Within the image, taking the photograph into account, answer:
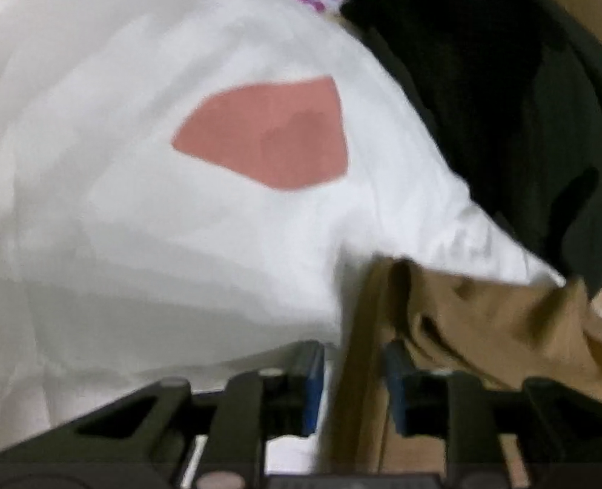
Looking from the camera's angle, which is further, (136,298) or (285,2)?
(285,2)

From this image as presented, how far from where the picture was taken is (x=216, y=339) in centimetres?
15.1

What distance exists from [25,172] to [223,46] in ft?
0.305

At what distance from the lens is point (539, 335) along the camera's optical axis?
24.4 centimetres

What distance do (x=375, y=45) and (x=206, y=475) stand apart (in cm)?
26.8

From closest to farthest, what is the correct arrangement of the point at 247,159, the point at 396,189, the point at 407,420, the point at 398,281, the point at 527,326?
the point at 407,420
the point at 247,159
the point at 398,281
the point at 396,189
the point at 527,326

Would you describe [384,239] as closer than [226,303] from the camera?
No

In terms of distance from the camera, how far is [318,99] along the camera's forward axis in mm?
191

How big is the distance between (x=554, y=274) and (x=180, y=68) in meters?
0.287

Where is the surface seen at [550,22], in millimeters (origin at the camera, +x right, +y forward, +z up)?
(160, 237, 149)

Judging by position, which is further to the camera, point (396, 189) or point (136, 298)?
point (396, 189)

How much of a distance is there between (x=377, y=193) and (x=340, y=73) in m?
0.061

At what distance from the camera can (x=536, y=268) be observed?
0.953 ft

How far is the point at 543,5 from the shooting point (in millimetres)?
238

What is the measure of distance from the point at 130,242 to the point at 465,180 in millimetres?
223

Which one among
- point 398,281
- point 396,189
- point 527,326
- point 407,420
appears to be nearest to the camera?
point 407,420

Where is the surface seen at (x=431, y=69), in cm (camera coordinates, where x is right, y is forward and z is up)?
(8.2, 26.4, 11.3)

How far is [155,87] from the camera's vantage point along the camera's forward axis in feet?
0.505

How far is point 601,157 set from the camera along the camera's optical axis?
0.262m

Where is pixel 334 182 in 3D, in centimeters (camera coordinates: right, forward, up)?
(1.4, 18.6, 2.6)

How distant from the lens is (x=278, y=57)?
7.31 inches

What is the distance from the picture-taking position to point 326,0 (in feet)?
0.910

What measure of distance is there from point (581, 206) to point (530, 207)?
0.040m
